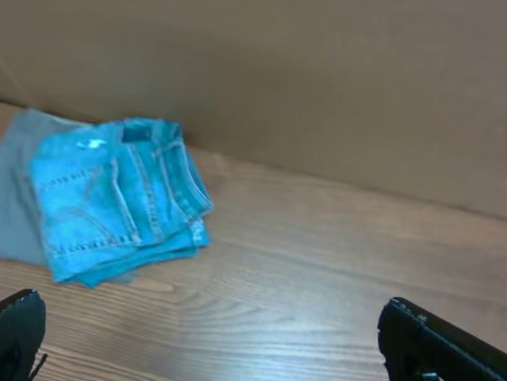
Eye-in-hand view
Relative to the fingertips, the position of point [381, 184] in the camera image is higher.
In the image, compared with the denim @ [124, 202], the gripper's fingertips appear lower.
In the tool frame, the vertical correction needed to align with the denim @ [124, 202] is 17.1 cm down.
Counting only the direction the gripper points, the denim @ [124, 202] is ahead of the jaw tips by 36.9 cm.
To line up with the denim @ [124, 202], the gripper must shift left.
